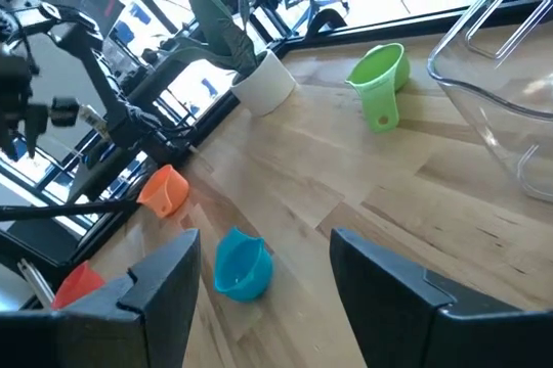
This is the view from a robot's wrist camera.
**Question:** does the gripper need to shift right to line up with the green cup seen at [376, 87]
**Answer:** yep

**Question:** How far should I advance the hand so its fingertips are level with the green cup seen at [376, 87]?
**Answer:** Approx. 26.5 centimeters.

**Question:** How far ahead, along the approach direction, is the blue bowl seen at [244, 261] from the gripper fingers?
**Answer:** Something like 18.9 centimeters.

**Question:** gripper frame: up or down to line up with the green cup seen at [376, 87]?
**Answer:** It's up in the gripper's frame.

